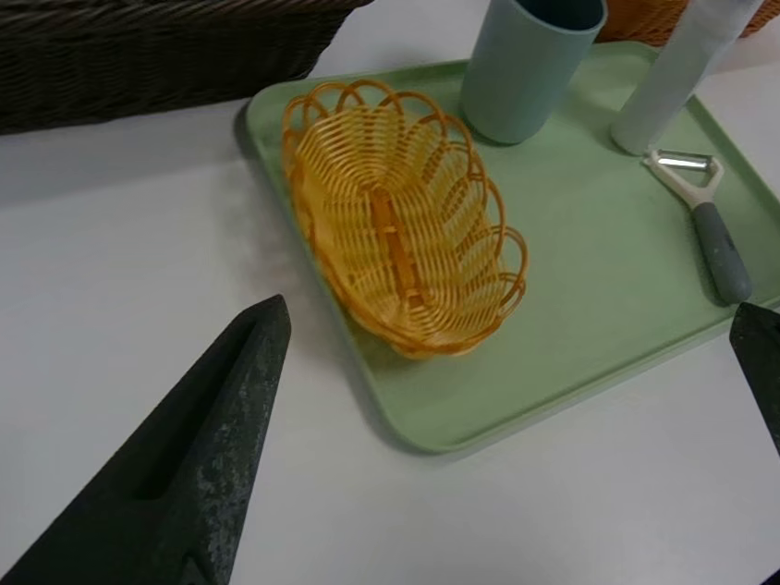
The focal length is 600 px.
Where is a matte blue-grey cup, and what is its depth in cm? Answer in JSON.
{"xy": [539, 33], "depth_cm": 35.1}
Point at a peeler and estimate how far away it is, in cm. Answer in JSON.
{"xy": [662, 160], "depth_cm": 47.4}
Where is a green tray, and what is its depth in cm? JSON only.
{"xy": [616, 308], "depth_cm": 39.9}
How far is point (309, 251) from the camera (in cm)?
34.7
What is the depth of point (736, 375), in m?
0.402
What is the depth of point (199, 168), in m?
0.358
